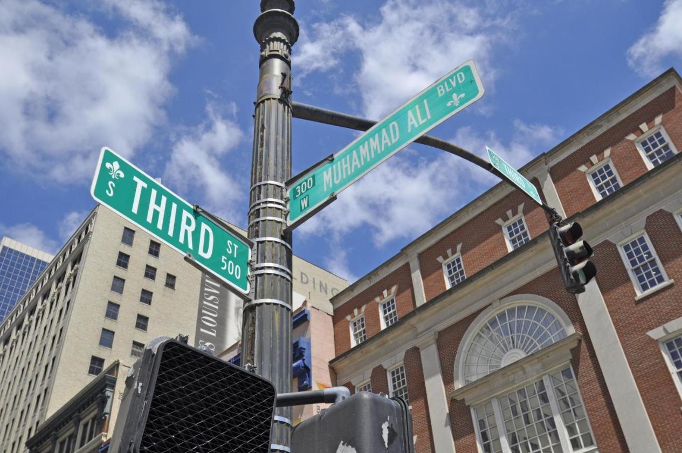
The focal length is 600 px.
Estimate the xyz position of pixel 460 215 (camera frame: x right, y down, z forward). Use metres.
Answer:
(6.17, -0.54, 31.23)

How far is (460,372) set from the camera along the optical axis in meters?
27.5

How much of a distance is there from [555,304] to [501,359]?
11.2ft

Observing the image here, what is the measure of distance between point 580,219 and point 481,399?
345 inches

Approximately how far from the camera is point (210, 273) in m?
4.49

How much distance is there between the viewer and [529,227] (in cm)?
2784

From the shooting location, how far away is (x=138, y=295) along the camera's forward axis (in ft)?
201

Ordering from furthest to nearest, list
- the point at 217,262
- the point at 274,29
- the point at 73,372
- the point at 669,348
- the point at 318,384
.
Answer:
the point at 73,372 → the point at 318,384 → the point at 669,348 → the point at 274,29 → the point at 217,262

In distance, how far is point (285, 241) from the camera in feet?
16.0

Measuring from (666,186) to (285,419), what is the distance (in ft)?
77.5

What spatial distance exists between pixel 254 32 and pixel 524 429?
2186 cm

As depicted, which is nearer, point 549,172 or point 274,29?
point 274,29

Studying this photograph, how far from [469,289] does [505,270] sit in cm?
202

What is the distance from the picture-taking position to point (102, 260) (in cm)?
6181

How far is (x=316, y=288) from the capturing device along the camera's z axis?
61065mm

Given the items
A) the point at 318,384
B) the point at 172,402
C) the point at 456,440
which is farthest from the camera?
the point at 318,384

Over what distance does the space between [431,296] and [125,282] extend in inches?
1593

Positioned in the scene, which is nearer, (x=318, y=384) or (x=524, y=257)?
(x=524, y=257)

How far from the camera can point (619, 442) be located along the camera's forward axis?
2115cm

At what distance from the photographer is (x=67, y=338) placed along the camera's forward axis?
55.5m

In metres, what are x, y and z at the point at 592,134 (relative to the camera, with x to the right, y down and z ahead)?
(11.26, -4.12, 27.01)

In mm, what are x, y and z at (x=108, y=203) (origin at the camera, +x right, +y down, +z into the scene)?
(-1703, -172, 4412)
